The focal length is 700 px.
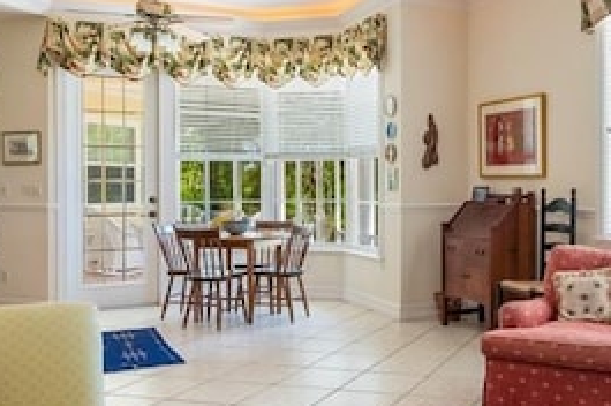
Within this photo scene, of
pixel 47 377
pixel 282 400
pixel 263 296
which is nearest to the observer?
pixel 47 377

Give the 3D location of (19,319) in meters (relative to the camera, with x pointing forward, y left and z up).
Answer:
(2.48, 0.86, -0.36)

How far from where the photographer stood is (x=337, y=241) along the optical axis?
23.8ft

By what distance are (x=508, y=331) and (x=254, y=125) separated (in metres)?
4.63

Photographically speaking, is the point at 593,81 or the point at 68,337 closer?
the point at 68,337

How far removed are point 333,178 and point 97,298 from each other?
2.43 metres

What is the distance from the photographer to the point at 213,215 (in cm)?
742

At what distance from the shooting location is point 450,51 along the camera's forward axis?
5931 millimetres

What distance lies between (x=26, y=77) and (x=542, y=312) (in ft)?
17.4

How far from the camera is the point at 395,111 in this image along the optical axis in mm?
6018

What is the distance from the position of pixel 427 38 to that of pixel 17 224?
4.05 m

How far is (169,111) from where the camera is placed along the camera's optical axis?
7336mm

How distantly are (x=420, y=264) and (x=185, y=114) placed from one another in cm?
292

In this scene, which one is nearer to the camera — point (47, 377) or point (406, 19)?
point (47, 377)

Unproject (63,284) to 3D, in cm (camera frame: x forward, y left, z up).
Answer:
(702, 209, -73)

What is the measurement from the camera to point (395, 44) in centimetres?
595

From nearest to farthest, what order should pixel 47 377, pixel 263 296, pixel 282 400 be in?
pixel 47 377, pixel 282 400, pixel 263 296

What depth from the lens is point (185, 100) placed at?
739 cm

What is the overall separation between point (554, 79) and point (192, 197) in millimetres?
3960

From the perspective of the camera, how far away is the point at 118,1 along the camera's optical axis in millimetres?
6903

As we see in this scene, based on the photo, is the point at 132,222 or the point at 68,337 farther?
the point at 132,222

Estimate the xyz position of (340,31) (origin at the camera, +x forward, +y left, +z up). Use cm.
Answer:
(695, -37, 168)

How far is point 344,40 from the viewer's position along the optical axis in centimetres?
668
